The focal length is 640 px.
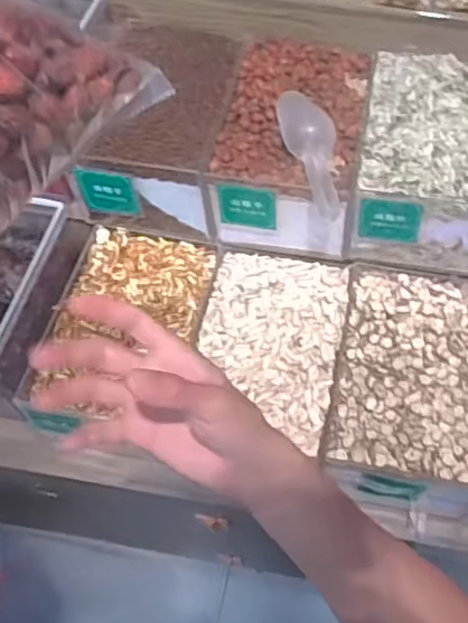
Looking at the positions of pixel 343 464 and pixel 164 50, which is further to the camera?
pixel 164 50

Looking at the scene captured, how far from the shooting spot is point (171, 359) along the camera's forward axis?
1.459ft

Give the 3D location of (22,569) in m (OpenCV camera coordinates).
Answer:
(-0.443, 0.549, 1.432)

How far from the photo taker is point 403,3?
35.26 inches

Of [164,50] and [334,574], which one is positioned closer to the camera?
[334,574]

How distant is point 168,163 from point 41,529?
985 millimetres

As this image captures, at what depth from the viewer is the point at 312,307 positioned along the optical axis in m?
0.870

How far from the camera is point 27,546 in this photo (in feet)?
4.751

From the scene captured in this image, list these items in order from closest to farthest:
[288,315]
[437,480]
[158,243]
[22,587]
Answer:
[437,480], [288,315], [158,243], [22,587]

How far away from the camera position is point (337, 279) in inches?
35.63

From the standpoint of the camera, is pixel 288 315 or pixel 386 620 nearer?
pixel 386 620

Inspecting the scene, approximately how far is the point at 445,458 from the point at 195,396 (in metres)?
0.477

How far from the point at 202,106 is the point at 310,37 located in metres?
0.252

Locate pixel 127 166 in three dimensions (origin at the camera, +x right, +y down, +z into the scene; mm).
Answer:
(-142, -197, 872)

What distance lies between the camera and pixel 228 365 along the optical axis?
829mm

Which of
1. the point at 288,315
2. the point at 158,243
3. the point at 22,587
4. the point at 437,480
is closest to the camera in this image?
the point at 437,480

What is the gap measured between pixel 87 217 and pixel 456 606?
0.743 metres

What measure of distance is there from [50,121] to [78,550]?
1.360 m

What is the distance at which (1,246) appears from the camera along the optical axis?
1.017 metres

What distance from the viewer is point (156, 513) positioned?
1.523m

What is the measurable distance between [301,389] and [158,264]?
298 millimetres

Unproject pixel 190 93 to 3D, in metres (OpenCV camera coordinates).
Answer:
(-0.059, -0.308, 0.896)

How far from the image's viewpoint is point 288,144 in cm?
83.6
